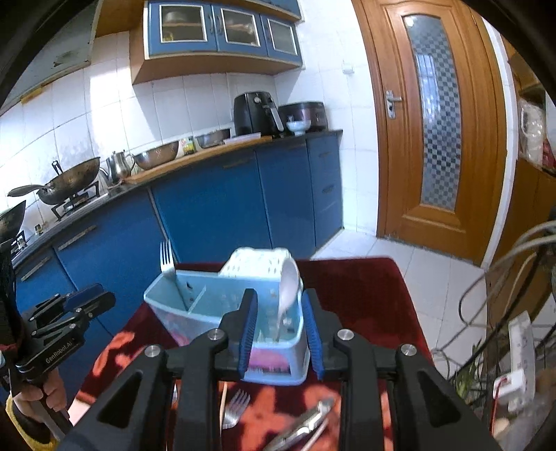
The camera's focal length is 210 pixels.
From the viewpoint of this photo, the spot at (360,245) is 59.4 inches away.
The estimated depth of the spot at (193,100) from the camera is 40.6 inches.
The segment joining the spot at (257,266) and the spot at (360,245) has a length of 52.3 inches.
Of the spot at (289,336) and the spot at (257,266), the one with the larger depth is the spot at (257,266).
